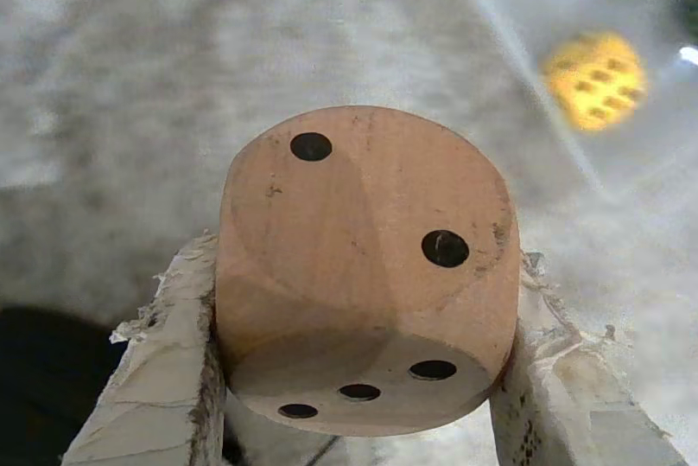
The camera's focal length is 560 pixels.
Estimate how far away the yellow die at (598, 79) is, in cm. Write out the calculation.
Actual size ≈ 5.7 cm
Edge pixels: (557, 101), (638, 59)
Size in pixels = √((638 − 557)² + (101 − 59)²) = 91 px
Distance = focal length × actual size / size in pixels = 560 × 5.7 / 91 = 35.1 cm
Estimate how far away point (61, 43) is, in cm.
39.2
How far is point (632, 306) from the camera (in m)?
0.523
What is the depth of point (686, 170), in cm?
45.6
